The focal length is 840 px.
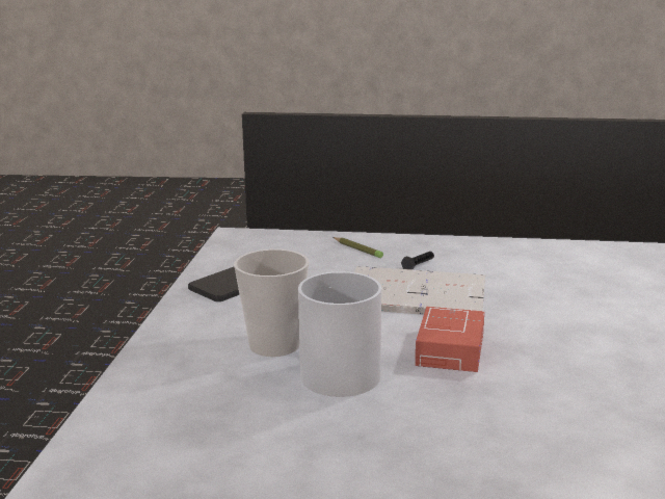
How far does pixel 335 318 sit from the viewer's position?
2.671ft

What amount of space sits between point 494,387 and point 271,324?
0.801ft

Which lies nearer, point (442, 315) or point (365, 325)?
point (365, 325)

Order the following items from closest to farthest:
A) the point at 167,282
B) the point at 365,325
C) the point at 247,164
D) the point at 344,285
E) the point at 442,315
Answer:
1. the point at 365,325
2. the point at 344,285
3. the point at 442,315
4. the point at 247,164
5. the point at 167,282

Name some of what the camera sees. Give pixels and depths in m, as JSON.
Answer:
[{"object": "box", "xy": [450, 339], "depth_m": 0.894}, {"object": "cup", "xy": [271, 298], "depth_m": 0.891}, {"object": "bolt", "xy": [416, 260], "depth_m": 1.160}, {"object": "mug", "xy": [340, 333], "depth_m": 0.820}]

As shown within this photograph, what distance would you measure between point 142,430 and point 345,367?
0.669 ft

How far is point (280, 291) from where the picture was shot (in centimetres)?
88.9

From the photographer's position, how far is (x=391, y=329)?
988 millimetres

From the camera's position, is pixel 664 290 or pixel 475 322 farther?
pixel 664 290

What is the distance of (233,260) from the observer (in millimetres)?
1200

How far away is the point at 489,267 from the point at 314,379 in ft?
1.344

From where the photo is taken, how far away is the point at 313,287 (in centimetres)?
87.8

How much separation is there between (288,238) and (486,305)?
36.1 cm

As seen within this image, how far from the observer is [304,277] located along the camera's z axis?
2.977 ft

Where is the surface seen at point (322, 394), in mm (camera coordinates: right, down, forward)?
(-10, 147, 849)

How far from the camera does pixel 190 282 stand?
110.5 centimetres

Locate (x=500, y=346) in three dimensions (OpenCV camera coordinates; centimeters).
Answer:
(18.9, 11.0, 94.4)

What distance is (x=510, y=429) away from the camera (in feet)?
2.580
